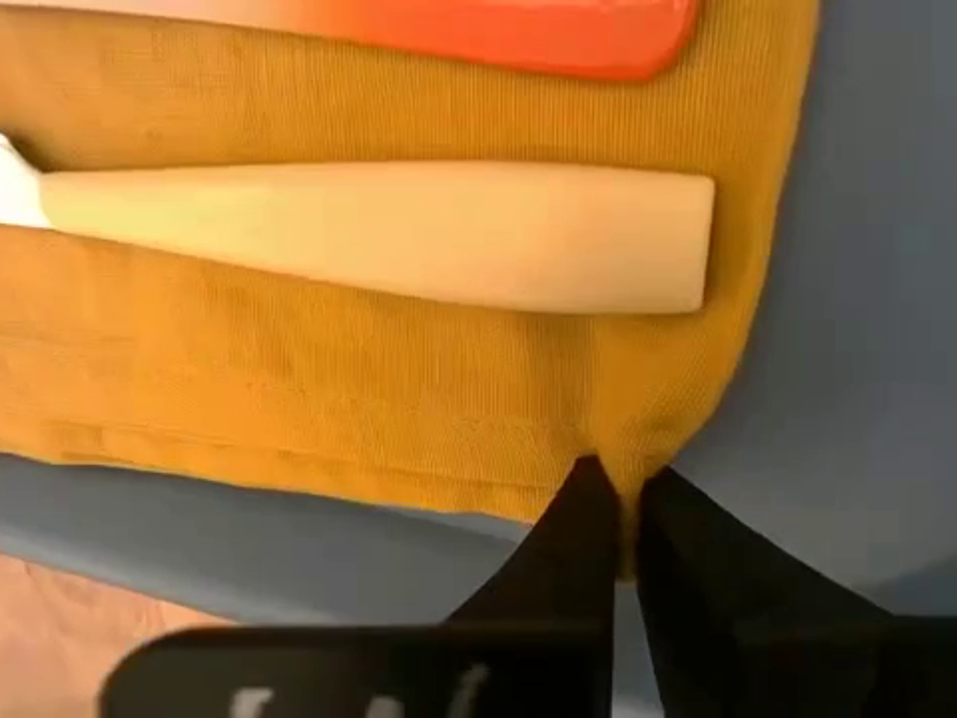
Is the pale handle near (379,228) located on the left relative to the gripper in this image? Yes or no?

yes

